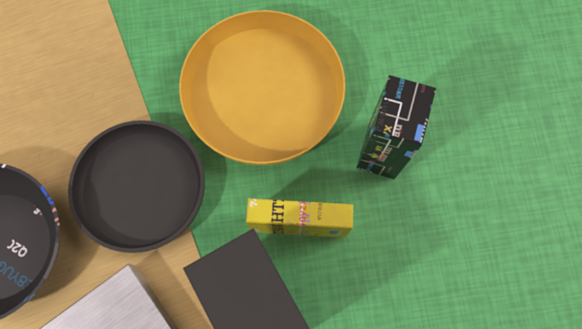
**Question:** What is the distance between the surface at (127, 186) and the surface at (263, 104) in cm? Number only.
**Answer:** 11.5

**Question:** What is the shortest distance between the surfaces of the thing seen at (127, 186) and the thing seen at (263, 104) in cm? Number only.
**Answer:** 0.7

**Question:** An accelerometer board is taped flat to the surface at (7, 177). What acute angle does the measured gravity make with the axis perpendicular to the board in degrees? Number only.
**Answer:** 59

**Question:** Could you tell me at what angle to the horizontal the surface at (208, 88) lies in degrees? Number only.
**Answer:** 0

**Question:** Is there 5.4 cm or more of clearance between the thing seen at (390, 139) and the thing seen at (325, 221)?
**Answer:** No.

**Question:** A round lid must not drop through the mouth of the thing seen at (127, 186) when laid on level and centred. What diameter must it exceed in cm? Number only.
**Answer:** 8.8

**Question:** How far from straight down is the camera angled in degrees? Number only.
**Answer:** 15

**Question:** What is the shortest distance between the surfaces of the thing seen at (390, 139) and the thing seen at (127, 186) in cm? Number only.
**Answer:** 10.8

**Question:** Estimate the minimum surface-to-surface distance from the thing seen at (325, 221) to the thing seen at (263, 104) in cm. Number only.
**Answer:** 2.9

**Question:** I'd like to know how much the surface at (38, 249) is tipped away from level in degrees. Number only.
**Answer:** 0

